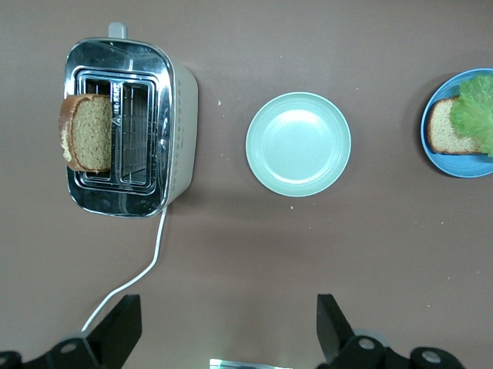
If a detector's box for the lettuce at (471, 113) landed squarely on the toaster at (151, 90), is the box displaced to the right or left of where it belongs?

Left

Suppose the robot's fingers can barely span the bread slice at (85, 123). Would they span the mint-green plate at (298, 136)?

No

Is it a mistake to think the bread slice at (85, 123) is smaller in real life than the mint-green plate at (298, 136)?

No

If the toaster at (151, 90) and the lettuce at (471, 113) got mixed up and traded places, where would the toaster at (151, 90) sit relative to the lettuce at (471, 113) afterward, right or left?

Right

